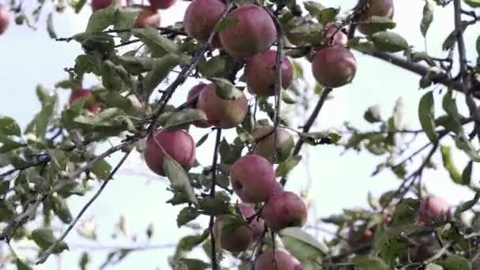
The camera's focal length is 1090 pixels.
teleop here, will the ripe apple near (x=248, y=31) fit between the pads at 0.044 m open? True or false? False
How far off is the thin twig near (x=82, y=211) from whoever took this picture? Answer in m. Leave out the unit. 1.5
